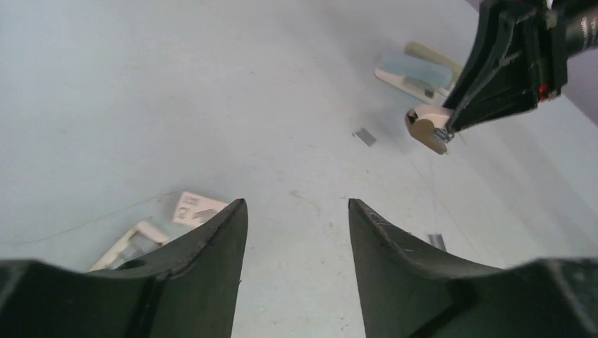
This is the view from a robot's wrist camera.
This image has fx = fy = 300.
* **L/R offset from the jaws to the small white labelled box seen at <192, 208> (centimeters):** 10 left
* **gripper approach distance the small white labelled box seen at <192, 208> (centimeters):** 7
